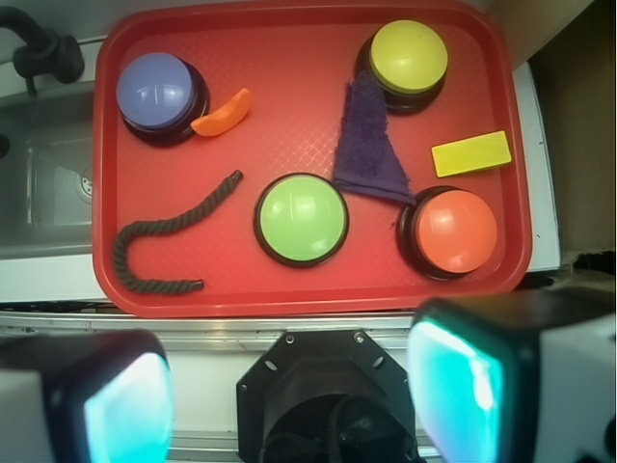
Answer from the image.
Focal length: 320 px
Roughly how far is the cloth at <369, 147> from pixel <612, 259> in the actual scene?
248 millimeters

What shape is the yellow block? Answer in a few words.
A rectangular block

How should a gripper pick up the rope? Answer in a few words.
Pinch it across its thickness

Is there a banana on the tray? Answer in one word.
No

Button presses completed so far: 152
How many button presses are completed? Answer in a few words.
152 button presses

